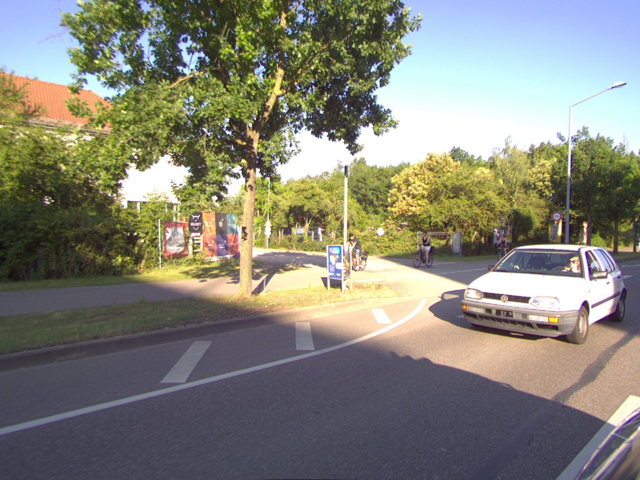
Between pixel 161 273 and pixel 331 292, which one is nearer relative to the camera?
pixel 331 292

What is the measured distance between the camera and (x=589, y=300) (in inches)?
246

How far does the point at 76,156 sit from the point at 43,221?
24.2 ft

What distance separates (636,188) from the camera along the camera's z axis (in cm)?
3351

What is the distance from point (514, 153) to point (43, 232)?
5981 centimetres

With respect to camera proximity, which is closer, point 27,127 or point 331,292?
point 331,292

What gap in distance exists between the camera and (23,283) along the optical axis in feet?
33.9

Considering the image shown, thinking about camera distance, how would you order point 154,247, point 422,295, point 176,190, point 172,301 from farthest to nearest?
point 154,247 → point 422,295 → point 172,301 → point 176,190

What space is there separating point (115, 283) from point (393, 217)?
3434cm

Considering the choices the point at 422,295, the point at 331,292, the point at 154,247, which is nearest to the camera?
the point at 331,292

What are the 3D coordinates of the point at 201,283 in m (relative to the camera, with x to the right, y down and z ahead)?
(-3.42, 1.22, 11.37)

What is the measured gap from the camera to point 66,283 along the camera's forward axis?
10.5 metres

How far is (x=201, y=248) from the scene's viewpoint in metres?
19.5

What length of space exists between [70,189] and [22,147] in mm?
2388

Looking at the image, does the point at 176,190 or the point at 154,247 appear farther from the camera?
the point at 154,247

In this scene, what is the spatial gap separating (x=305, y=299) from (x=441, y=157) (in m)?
31.0

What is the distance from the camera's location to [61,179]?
12.8 m

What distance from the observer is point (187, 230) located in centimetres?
1824

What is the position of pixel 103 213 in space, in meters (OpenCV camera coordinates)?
(-7.87, -0.93, 14.13)

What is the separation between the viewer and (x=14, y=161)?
12.6m

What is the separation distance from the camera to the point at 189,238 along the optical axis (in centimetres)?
1856

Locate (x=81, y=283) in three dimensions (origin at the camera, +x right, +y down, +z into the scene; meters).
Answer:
(-6.44, 1.14, 10.45)

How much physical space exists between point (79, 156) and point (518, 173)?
55.5m
